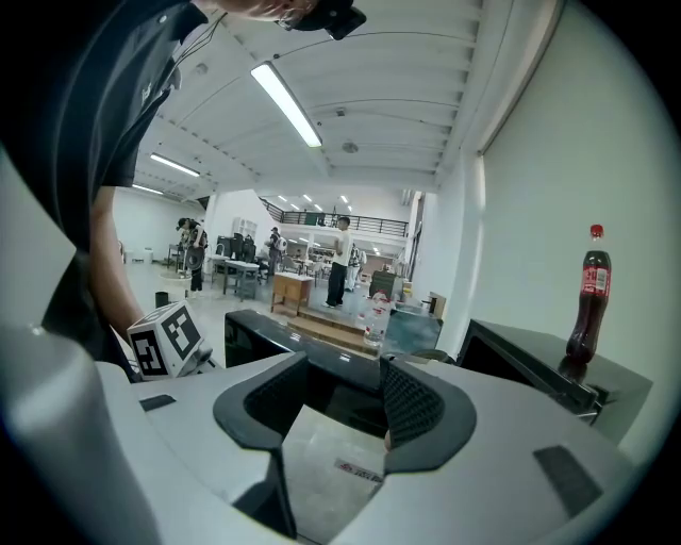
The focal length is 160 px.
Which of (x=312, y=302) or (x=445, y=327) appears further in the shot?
(x=312, y=302)

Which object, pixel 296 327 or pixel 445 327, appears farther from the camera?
pixel 296 327

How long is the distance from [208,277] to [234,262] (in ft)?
3.687

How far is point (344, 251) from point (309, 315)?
1.242 metres

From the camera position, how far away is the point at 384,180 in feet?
8.111

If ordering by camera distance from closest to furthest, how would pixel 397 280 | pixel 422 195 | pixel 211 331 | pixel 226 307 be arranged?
pixel 211 331
pixel 226 307
pixel 397 280
pixel 422 195

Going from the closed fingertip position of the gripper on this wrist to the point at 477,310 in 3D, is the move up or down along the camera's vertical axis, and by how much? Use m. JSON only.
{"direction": "down", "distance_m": 0.235}

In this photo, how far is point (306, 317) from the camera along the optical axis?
2.340 m

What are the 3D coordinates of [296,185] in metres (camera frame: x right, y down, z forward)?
(-0.915, -1.824, 2.960)

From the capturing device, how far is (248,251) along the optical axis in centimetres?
347.0

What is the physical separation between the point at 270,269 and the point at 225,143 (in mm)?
2737

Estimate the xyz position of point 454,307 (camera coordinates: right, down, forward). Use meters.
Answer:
(1.017, 0.284, 1.253)

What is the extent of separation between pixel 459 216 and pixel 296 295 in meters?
2.338

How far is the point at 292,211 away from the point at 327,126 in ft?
9.062

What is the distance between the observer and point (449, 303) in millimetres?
1273

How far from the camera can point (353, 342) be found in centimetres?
196.3

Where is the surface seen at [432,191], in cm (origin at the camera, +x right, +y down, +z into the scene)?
(150.7, -139.5, 227.2)

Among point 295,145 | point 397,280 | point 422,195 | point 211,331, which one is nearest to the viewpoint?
point 211,331

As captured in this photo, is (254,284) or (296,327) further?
(254,284)

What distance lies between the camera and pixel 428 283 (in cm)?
213.9

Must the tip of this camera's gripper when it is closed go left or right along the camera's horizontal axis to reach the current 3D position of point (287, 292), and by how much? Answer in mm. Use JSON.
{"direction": "left", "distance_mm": 841}

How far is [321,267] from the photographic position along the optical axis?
11.805 feet

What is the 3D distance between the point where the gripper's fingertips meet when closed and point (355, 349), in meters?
2.040

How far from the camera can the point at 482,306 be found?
1011mm

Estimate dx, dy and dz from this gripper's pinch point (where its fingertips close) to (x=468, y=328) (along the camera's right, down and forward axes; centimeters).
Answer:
(34.5, 8.8, 24.4)

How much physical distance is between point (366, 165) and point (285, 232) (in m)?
2.666

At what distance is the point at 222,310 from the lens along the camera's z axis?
7.042 ft
